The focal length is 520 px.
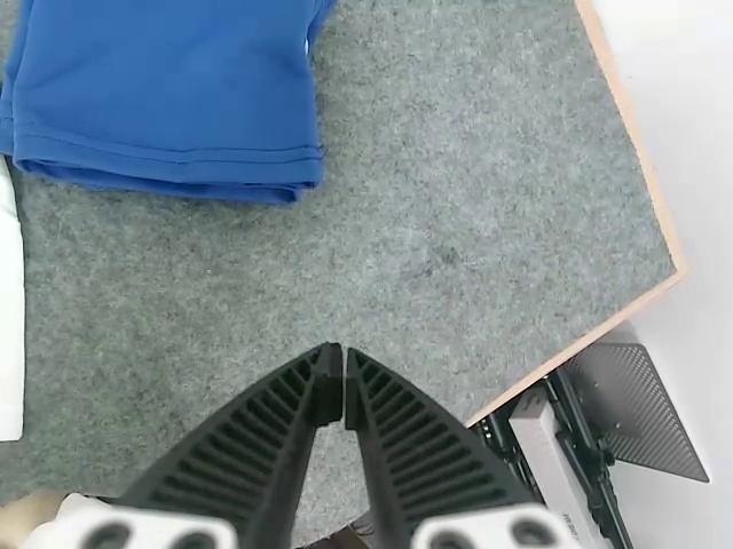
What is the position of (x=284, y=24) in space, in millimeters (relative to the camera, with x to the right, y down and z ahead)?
(-40, -125, 267)

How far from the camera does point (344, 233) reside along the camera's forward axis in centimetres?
31.1

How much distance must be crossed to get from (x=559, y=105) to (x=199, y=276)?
279 millimetres

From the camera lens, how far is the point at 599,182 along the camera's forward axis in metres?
0.39

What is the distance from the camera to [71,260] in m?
0.26

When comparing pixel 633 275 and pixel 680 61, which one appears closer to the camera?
pixel 633 275

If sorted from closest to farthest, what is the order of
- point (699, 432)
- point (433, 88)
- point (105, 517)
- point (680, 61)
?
point (105, 517)
point (433, 88)
point (680, 61)
point (699, 432)

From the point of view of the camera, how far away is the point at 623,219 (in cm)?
39.7

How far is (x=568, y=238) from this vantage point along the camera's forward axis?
376 mm

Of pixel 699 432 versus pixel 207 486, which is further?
pixel 699 432

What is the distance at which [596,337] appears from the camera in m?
0.38

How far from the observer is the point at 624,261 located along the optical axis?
395 millimetres

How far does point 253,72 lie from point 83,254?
0.407 ft

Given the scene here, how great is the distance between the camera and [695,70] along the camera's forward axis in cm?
52.2

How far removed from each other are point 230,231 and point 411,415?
0.20 metres

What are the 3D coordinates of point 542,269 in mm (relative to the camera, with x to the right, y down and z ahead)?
(126, 0, 366)

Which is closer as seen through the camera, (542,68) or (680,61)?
(542,68)

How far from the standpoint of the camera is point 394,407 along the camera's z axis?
0.11 metres

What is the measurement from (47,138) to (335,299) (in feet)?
0.53

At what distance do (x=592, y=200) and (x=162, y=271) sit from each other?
30.2 centimetres

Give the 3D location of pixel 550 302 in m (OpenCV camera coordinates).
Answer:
(0.132, 0.023, 0.367)

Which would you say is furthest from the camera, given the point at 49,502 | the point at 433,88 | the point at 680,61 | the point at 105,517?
the point at 680,61

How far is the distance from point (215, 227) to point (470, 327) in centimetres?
17.2
